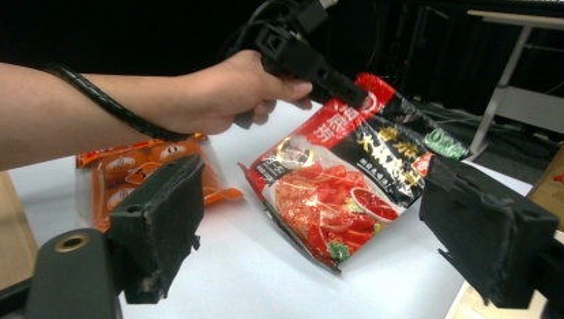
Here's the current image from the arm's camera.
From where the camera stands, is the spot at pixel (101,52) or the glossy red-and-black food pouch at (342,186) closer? the glossy red-and-black food pouch at (342,186)
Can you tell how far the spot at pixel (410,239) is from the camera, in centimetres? 32.0 centimetres
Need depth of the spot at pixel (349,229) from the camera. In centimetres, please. 28.4 centimetres
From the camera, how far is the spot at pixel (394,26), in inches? 76.4 inches
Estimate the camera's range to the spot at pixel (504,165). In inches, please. 60.3 inches
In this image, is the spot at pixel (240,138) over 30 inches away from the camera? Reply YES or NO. NO
